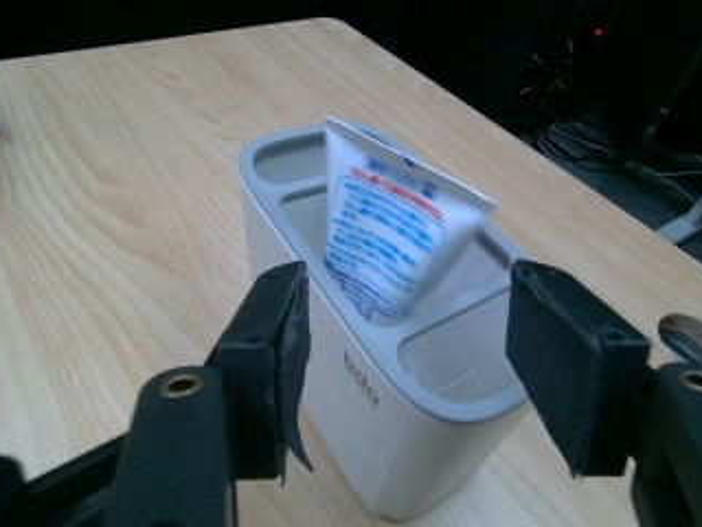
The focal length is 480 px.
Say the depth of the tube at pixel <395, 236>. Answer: approximately 149 mm
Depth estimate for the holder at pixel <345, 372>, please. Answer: approximately 167 mm
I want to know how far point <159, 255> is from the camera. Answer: approximately 309 mm
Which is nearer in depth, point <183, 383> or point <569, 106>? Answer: point <183, 383>
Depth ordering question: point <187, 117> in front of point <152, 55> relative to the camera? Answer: yes
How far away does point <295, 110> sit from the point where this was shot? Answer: approximately 446 mm
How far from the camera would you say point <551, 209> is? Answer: approximately 388 mm
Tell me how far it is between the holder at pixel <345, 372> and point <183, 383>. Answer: approximately 105 mm
